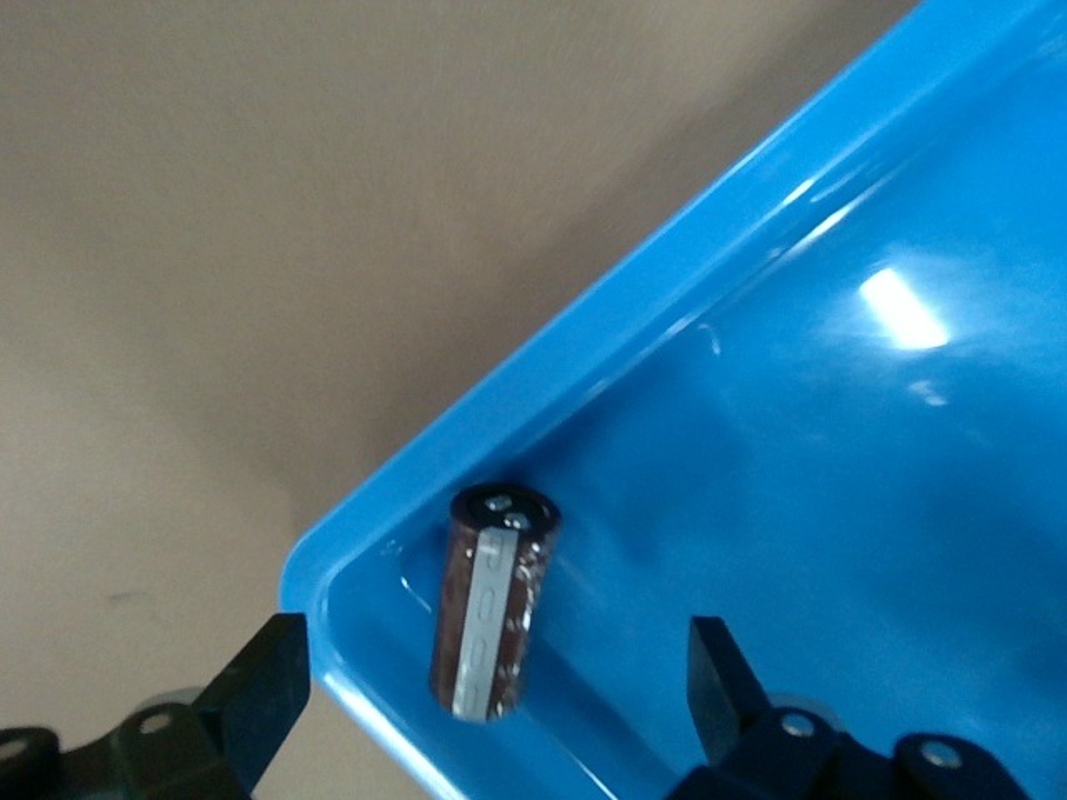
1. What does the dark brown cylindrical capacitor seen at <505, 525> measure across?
About 0.024 metres
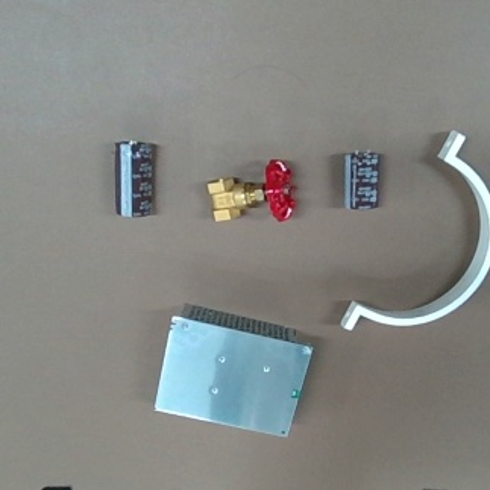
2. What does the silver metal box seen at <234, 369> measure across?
About 0.128 metres
